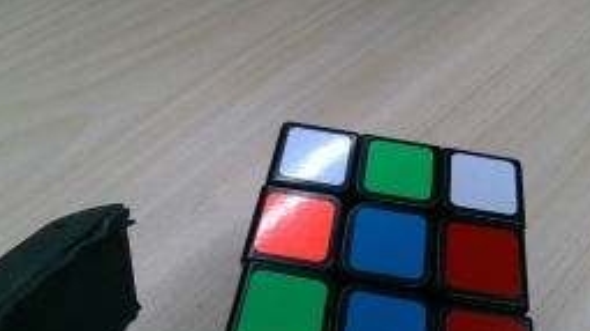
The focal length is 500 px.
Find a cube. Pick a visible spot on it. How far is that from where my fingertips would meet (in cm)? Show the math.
Where the fingertips would meet: at (375, 230), depth ≈ 11.4 cm
Cube: at (382, 285), depth ≈ 9.7 cm
Forward = object depth - fingertip depth = 9.7 - 11.4 = -1.7 cm
Right of the fingertips ≈ 0.0 cm
Down from the fingertips ≈ 1.0 cm
Straight-line distance = √(forward² + right² + down²) = √((-1.7)² + 0.0² + 1.0²) = 2.0 cm
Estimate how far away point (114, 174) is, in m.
0.175
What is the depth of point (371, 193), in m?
0.108
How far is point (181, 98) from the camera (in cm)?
19.6
